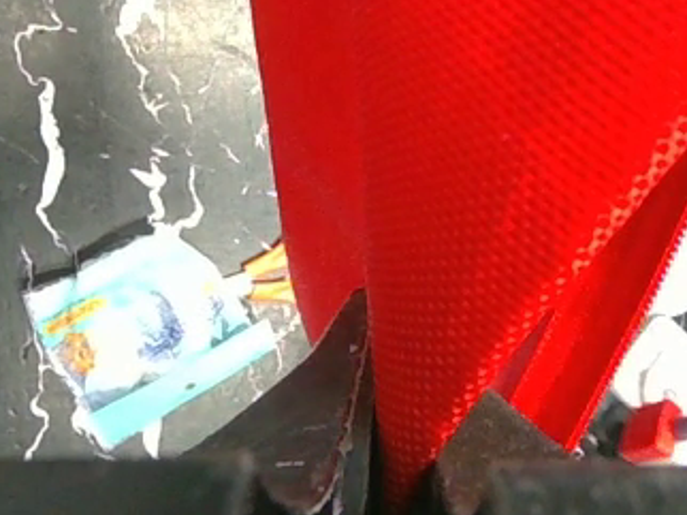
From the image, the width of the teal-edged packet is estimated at 7.0 centimetres.
